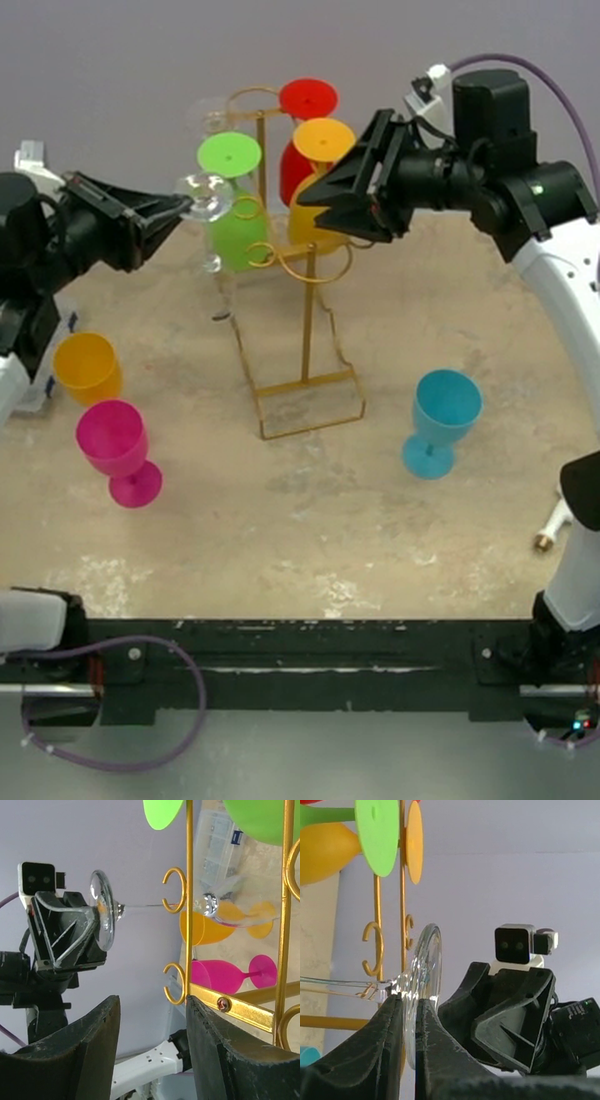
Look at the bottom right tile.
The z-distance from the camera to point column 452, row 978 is 87.7 centimetres.
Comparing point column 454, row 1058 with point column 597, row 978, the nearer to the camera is point column 454, row 1058.
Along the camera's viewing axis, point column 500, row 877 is 90.7 centimetres out.
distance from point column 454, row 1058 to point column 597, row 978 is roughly 83.5 centimetres
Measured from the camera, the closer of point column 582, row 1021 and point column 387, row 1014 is point column 387, row 1014.
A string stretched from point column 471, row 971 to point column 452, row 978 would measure 51.7 centimetres.
